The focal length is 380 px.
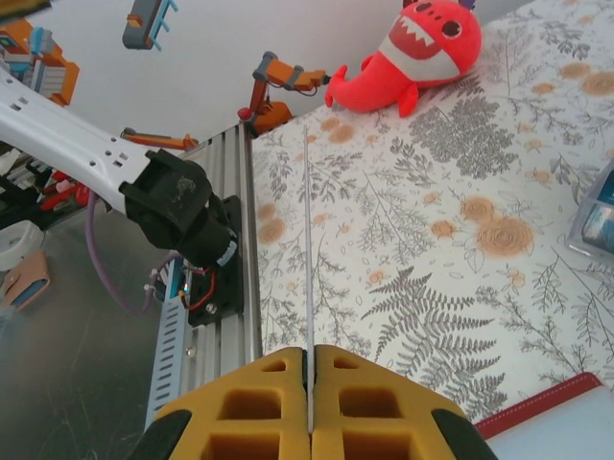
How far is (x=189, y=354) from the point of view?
0.410m

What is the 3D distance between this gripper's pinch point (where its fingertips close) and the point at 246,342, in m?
0.319

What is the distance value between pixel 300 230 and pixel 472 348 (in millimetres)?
236

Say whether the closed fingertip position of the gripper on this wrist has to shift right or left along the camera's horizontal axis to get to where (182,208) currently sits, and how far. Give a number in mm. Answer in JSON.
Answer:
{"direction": "left", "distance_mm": 130}

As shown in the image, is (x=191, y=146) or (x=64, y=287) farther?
(x=191, y=146)

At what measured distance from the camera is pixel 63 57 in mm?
537

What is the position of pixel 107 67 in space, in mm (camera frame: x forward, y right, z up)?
(602, -321, 260)

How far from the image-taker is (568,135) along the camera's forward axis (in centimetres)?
38.2

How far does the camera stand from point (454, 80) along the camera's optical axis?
0.516 m

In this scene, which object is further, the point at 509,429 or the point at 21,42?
the point at 21,42

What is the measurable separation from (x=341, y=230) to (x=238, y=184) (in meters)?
0.221

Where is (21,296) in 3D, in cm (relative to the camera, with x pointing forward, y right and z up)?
(63.9, -48.9, -11.5)

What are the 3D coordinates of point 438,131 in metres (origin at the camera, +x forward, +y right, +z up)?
(0.467, 0.162, 0.121)

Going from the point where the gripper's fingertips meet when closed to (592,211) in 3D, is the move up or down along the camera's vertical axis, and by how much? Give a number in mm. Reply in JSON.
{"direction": "up", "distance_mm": 48}

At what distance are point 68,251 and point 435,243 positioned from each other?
0.647 meters

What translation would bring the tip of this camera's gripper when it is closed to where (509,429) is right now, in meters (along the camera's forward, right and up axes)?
(0.157, 0.134, -0.100)

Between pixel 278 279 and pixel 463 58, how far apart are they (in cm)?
35.4

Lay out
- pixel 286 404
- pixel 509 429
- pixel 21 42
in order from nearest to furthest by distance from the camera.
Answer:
pixel 286 404 → pixel 509 429 → pixel 21 42

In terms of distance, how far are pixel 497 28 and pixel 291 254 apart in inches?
17.83

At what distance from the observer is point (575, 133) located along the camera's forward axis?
37.9cm

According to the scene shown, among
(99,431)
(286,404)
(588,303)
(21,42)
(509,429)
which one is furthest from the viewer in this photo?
(21,42)

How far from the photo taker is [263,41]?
0.616 m

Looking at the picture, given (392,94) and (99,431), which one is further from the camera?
(392,94)

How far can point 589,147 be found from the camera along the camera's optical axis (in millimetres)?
362

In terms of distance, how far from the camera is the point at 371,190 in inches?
17.92

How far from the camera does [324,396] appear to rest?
2.66 inches

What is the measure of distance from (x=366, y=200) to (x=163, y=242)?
9.20 inches
